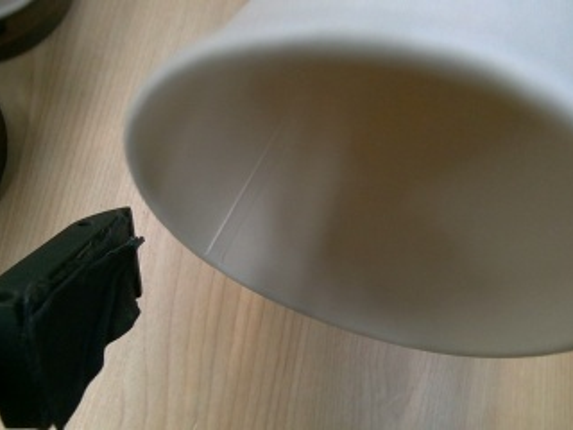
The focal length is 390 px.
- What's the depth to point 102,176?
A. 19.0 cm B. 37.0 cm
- A.
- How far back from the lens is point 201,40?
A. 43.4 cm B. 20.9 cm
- B.
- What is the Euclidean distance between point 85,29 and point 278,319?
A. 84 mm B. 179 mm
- B.
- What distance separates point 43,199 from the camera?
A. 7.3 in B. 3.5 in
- A.
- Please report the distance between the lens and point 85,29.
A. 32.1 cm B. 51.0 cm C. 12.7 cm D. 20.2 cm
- D.
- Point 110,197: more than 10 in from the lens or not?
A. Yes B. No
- B.
